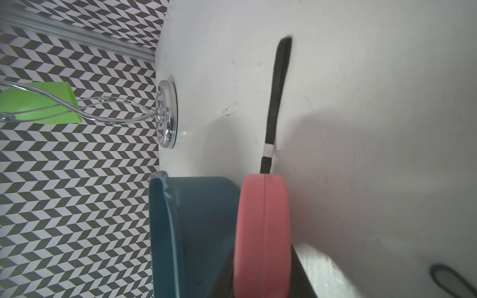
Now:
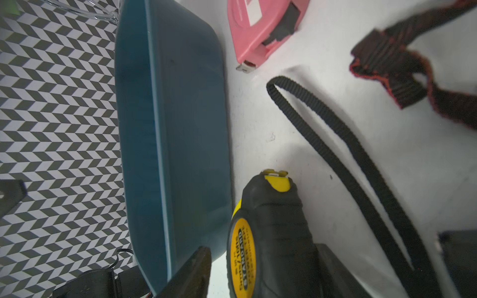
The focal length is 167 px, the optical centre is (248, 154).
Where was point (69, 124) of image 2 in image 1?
[112, 193]
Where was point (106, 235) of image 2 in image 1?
[139, 296]
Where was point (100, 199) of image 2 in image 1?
[135, 260]
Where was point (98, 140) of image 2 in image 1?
[135, 204]
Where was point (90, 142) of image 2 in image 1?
[128, 207]
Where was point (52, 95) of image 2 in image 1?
[100, 171]
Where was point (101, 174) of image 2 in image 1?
[137, 236]
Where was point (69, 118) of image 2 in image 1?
[112, 188]
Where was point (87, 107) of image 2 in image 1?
[127, 176]
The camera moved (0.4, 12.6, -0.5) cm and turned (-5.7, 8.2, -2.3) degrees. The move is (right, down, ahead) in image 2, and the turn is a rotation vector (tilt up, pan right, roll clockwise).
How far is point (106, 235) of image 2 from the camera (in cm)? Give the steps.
Match in image 1: (139, 296)
Lens distortion: small, but non-square pixels can throw off triangulation
Estimated depth ≈ 55.0 cm
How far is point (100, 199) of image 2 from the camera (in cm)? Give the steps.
Match in image 1: (135, 260)
Lens distortion: small, but non-square pixels can throw off triangulation
Estimated depth ≈ 52.7 cm
